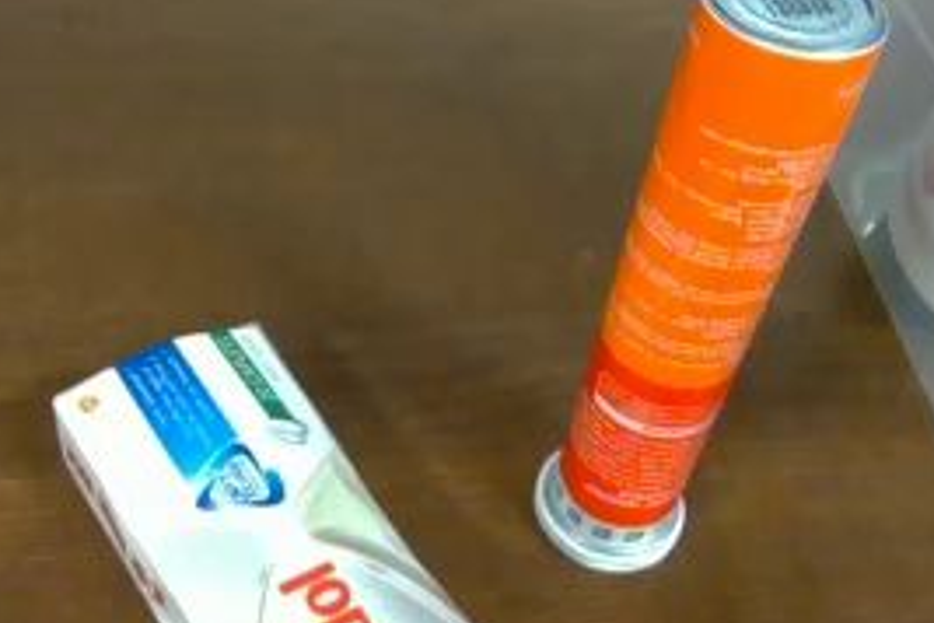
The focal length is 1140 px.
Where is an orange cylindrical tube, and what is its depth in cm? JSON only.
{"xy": [792, 22], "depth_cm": 16.0}
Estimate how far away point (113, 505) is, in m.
0.229
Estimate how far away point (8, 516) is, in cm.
25.6
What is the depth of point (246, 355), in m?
0.255
